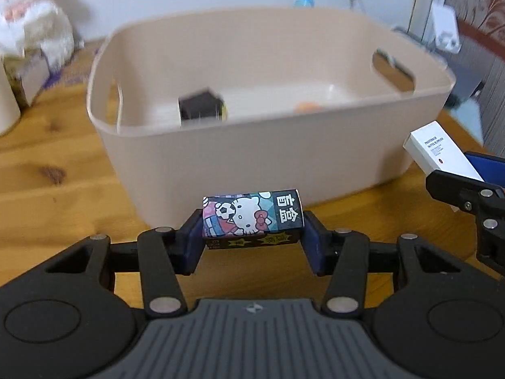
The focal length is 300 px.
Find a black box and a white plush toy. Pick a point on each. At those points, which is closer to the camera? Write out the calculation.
Black box: pixel (200, 108), depth ~ 32.1 cm
White plush toy: pixel (33, 10), depth ~ 37.9 cm
Comparison: 32.1 < 37.9
Closer to the camera: black box
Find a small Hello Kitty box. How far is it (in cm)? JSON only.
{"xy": [251, 218], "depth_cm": 14.0}
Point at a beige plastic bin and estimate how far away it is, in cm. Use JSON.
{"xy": [238, 159], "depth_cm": 18.8}
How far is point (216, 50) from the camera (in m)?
0.347
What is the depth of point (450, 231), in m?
0.250
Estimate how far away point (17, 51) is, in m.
0.354
